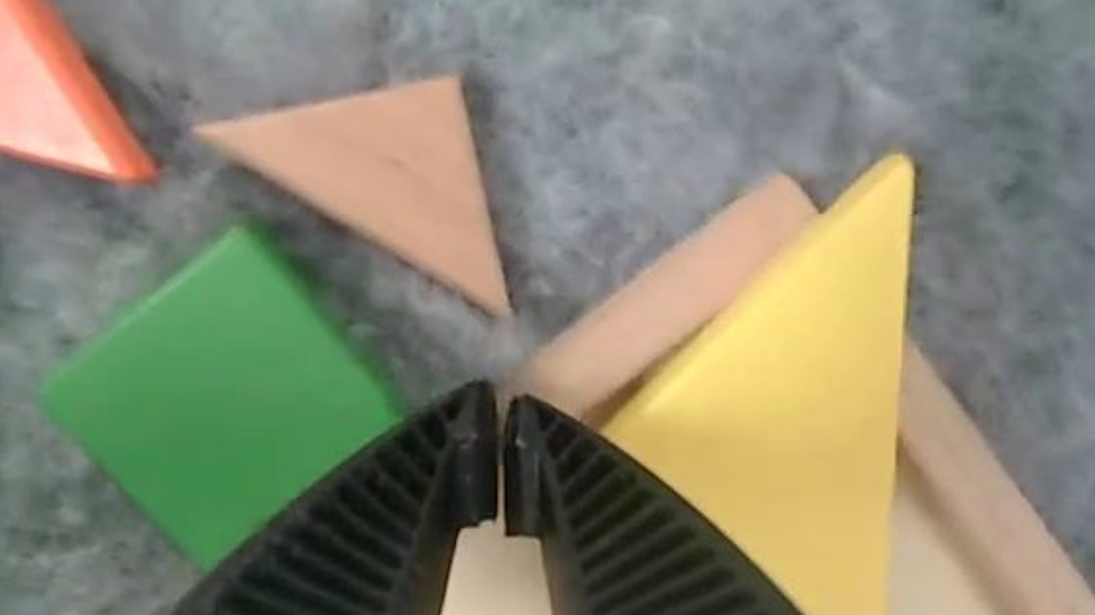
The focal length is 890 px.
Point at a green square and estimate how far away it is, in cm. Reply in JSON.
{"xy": [223, 393], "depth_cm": 12.0}
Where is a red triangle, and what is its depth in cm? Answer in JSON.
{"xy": [8, 85], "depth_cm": 11.5}
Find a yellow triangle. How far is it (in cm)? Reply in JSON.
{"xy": [769, 423], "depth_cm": 13.1}
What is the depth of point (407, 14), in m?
0.130
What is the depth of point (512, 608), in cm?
14.3
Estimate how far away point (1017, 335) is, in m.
0.146
